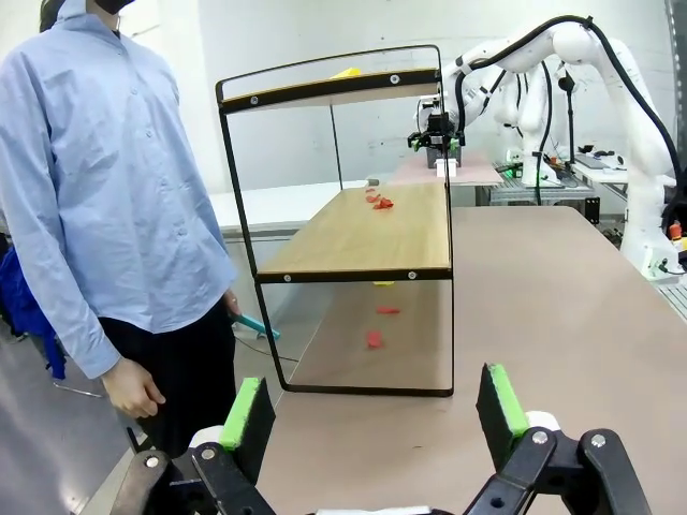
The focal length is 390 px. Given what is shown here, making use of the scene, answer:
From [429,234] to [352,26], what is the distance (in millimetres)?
3230

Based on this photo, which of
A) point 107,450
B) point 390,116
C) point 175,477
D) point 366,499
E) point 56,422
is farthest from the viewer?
point 390,116

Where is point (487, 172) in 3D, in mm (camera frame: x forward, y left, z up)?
(1923, -725, 558)

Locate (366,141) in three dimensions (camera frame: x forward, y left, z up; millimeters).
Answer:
(3405, -138, 1250)

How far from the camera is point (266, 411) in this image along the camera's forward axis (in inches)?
5.55

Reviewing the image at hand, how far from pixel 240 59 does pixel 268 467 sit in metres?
2.298

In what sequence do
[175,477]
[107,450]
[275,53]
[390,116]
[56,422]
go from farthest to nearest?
1. [390,116]
2. [275,53]
3. [56,422]
4. [107,450]
5. [175,477]

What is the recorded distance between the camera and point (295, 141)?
288.6 centimetres

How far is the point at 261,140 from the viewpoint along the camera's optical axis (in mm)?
2305

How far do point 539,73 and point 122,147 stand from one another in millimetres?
1851

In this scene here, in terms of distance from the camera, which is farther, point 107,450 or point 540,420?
point 107,450

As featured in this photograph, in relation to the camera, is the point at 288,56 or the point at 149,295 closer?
the point at 149,295

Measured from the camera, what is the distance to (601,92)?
2.658 metres

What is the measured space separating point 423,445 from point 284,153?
2.602 meters

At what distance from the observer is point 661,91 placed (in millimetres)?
2486

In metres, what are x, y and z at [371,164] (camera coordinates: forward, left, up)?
(3.495, -0.190, 1.046)

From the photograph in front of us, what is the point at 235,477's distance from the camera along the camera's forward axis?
0.089 metres

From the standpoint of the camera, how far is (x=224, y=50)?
5.988 ft

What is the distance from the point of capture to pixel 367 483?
0.321 meters

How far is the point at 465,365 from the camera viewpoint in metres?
0.457

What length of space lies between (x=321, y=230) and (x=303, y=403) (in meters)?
0.219

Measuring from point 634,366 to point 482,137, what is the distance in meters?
2.991

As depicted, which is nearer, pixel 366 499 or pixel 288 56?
pixel 366 499
